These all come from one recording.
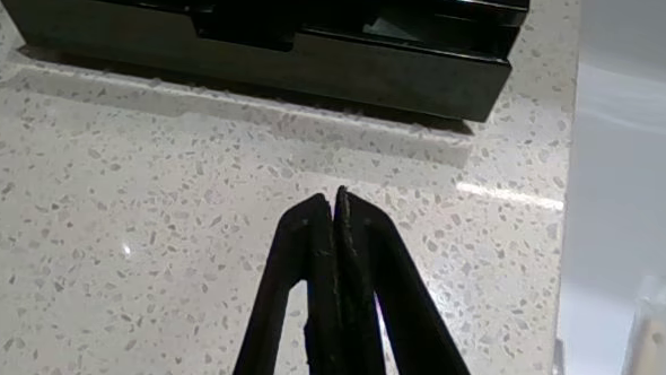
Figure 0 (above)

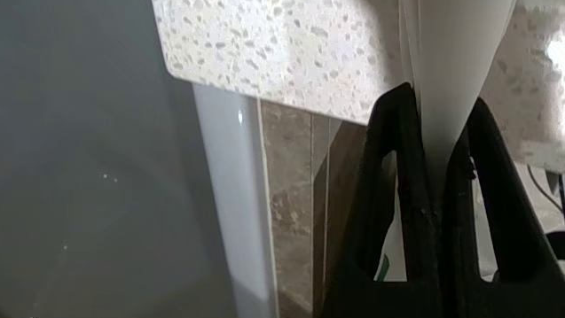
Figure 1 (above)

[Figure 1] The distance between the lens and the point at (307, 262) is 82.3 cm.
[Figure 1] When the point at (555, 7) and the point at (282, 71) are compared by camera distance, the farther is the point at (282, 71).
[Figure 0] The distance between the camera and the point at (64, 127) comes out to 33.3 cm.
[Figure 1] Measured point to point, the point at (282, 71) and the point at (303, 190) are 47.1 cm apart.
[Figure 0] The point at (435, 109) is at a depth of 32.7 cm.
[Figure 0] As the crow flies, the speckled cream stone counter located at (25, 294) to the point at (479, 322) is 19.0 cm.
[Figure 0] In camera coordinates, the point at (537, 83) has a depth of 35.9 cm.
